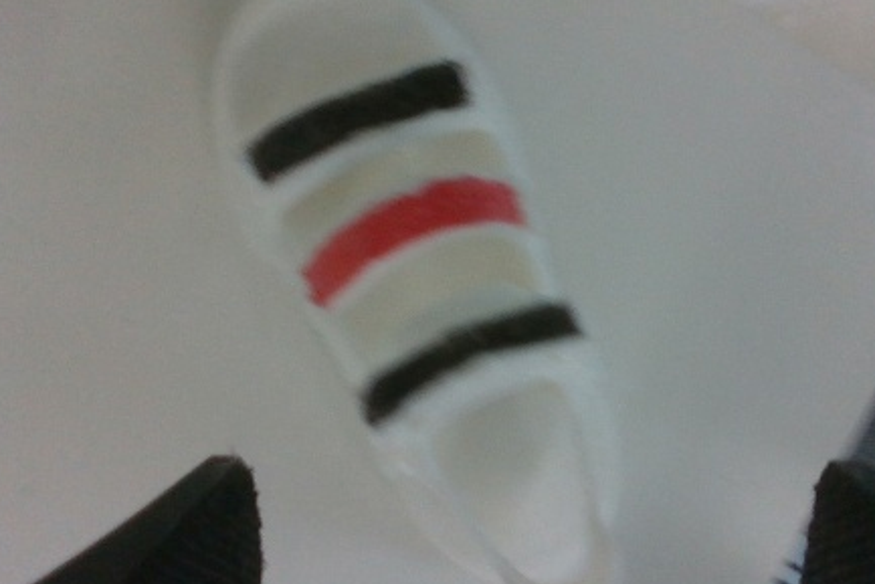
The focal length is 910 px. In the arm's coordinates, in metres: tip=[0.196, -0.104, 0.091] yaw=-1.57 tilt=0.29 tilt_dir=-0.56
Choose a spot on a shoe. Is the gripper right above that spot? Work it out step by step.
Shoe: pixel (421, 304)
Spot straight below the gripper: (471, 429)
Gap right in the image ≈ -0.009 m
Gap up in the image ≈ 0.023 m
Image right, in the arm's axes = (cos(yaw), sin(yaw)) = (cos(-1.57), sin(-1.57)) = (0.001, -1.000)
Image up, in the arm's axes = (-sin(yaw), cos(yaw)) = (1.000, 0.001)
Move = gap right · image right + gap up · image up = -0.009 · (0.001, -1.000) + 0.023 · (1.000, 0.001) = (0.023, 0.009) m
New position = tip + move = (0.196, -0.104) + (0.023, 0.009) = (0.219, -0.095) m
Length of the move = √(0.023² + 0.009²) = 0.025 m
Lined up (within 0.02 m)? 0.025 ≥ 0.02, so no
